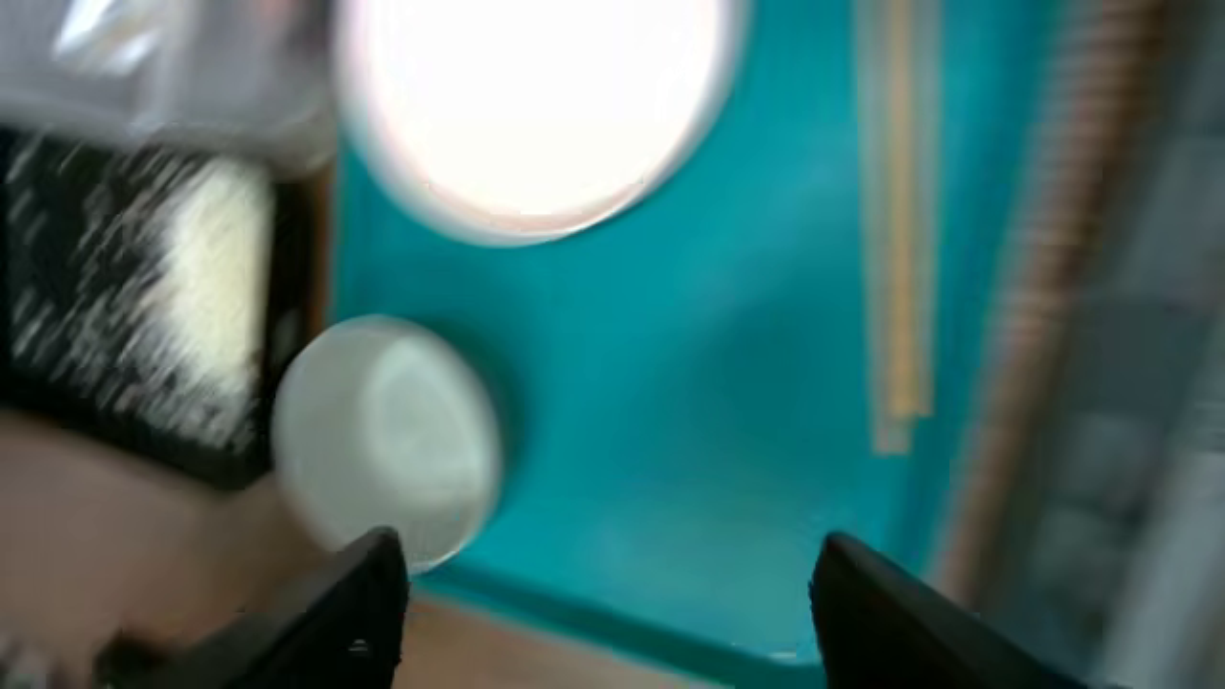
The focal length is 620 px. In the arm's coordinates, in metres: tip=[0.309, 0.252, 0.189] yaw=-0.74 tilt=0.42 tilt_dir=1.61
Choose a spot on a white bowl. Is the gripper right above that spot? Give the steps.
White bowl: pixel (385, 427)
Going straight down, the gripper lands at: (738, 365)
Gap right in the picture ≈ -0.188 m
Gap up in the picture ≈ -0.046 m
Picture right, in the arm's axes = (cos(yaw), sin(yaw)) = (cos(-0.74), sin(-0.74)) = (0.738, -0.674)
Picture up, in the arm's axes = (-sin(yaw), cos(yaw)) = (0.674, 0.738)
Move = gap right × picture right + gap up × picture up = -0.188 × (0.738, -0.674) + (-0.046) × (0.674, 0.738) = (-0.170, 0.093) m
New position = tip + move = (0.309, 0.252) + (-0.170, 0.093) = (0.139, 0.345) m
Distance to move = √((-0.170)² + 0.093²) = 0.194 m
Lined up (within 0.02 m)? 0.194 ≥ 0.02, so no
